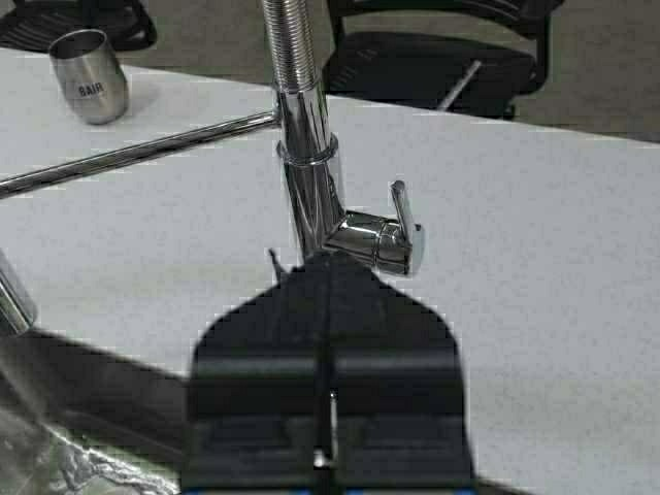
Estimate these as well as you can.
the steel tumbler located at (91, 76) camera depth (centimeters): 87.2
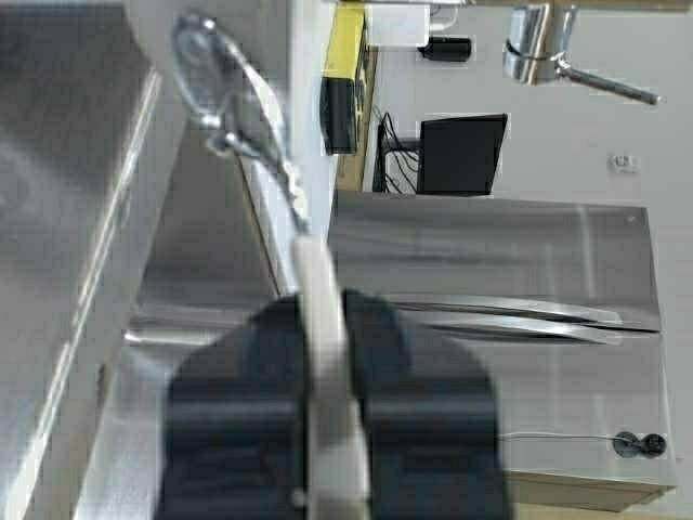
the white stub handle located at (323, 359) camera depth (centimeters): 11.7
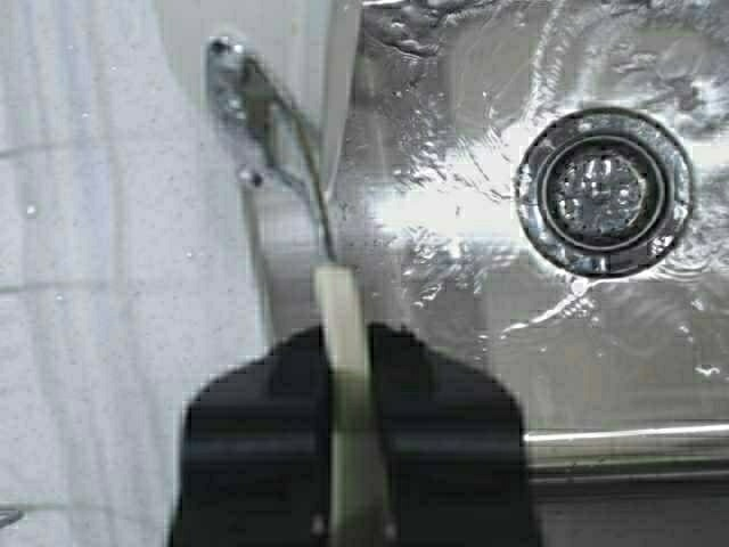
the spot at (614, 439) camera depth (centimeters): 44.6
